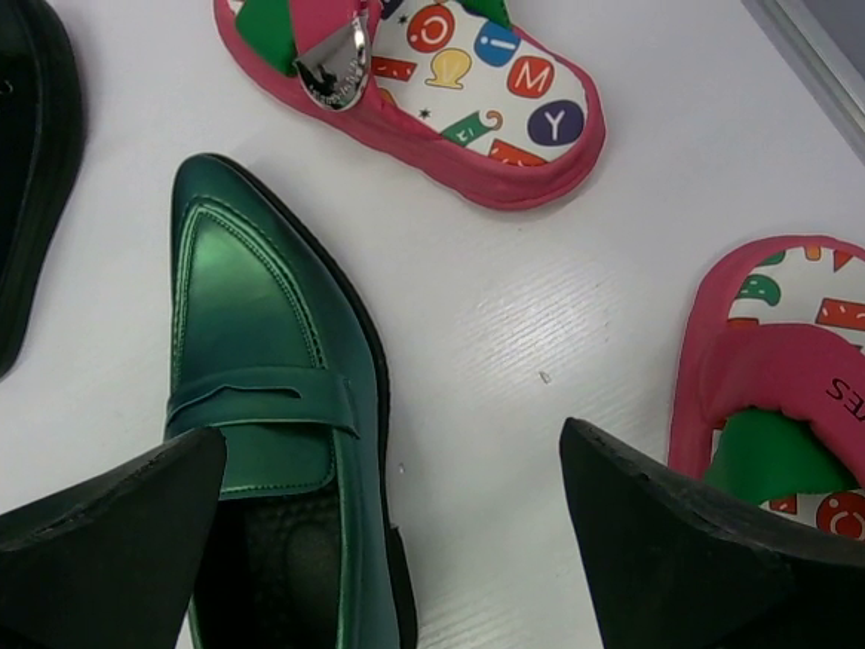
Question: Is the target, the loafer located at column 304, row 624, left or right of where the fingers are?
Answer: left

Question: How far must I translate sideways so my jaws align with the black shoe located at column 8, row 92? Measure in m.
Answer: left: 0.228 meters

Question: how far till the fingertips are even with the black shoe located at column 8, row 92
Measure in m.
Answer: 0.256 meters

